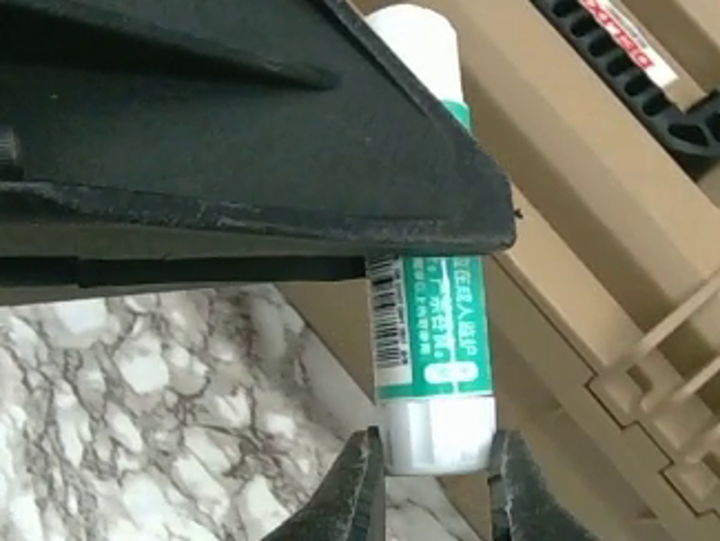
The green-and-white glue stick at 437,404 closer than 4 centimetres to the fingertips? Yes.
